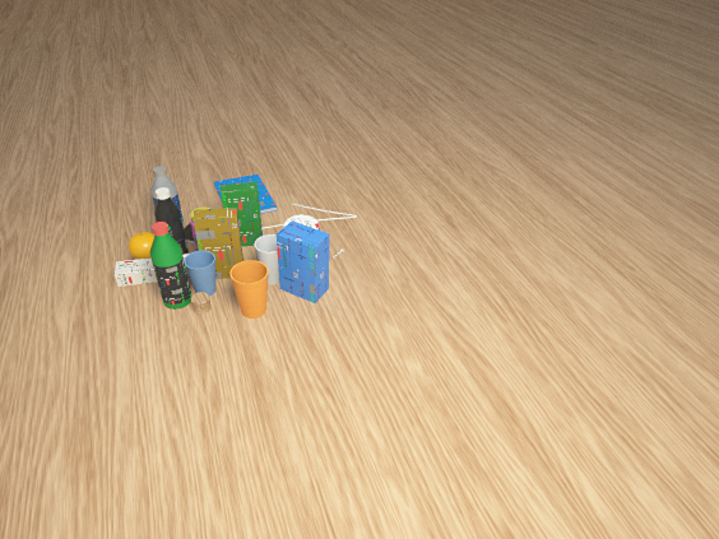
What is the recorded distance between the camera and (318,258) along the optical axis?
1096 mm

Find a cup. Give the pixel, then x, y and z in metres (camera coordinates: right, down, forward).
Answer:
[250, 292], at (-0.225, 0.047, 1.060)

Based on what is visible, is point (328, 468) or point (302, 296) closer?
point (328, 468)

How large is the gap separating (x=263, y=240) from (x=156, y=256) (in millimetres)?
242

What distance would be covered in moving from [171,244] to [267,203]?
0.449m

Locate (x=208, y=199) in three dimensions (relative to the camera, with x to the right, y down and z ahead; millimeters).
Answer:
(-433, -201, 1481)

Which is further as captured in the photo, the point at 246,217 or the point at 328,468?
the point at 246,217

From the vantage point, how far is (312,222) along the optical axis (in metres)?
1.206

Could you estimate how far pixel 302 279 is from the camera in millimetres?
1139

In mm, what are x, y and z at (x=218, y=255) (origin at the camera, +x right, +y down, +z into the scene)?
(-321, -32, 1173)

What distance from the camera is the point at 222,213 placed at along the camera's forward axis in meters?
1.124

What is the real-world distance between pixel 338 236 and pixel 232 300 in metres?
0.348

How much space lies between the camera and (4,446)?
2.821 ft

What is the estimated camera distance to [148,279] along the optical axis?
46.73 inches

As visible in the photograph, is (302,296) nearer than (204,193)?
Yes

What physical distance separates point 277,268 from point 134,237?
35.4 centimetres

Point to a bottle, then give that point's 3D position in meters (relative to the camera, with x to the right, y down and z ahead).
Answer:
[170,217], at (-0.436, -0.120, 1.187)

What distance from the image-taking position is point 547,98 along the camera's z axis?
7.254ft

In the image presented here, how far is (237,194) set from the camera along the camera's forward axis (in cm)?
122.0
